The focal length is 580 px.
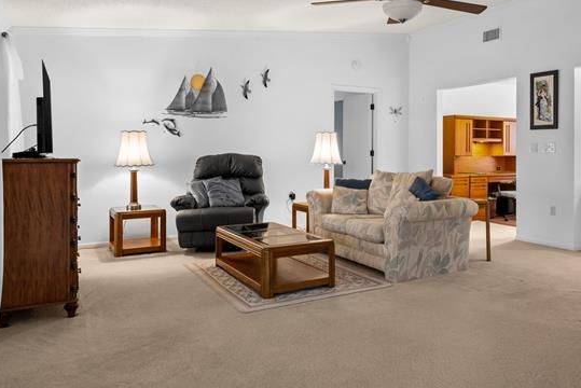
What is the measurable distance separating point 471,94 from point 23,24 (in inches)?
243

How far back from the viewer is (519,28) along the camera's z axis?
6345 mm

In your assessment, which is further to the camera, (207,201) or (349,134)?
(349,134)

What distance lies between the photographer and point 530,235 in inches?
250

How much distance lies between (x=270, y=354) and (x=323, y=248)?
4.60 ft

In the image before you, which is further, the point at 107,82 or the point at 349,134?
the point at 349,134

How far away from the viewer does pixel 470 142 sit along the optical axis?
888 centimetres

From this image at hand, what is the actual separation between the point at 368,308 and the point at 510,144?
22.1ft

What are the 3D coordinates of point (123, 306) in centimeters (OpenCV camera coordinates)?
(-112, 78, 416)

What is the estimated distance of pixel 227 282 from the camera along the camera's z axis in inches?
186

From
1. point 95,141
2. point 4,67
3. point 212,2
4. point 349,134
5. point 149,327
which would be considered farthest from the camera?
point 349,134

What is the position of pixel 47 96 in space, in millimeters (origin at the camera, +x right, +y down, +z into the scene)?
(-1629, -655, 4326)

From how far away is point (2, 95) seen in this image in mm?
4448

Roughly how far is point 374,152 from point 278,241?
4264mm

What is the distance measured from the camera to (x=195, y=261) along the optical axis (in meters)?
5.82

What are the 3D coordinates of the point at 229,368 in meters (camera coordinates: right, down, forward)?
(-0.29, 0.85, 2.85)

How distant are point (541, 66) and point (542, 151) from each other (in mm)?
914

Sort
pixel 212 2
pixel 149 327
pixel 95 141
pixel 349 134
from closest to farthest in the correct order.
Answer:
pixel 149 327
pixel 212 2
pixel 95 141
pixel 349 134

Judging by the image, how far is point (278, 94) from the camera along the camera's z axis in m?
7.96

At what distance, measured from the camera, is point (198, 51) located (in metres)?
7.71

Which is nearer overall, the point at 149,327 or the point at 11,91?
the point at 149,327

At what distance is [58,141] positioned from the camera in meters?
7.28

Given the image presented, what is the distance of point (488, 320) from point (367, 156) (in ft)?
17.7
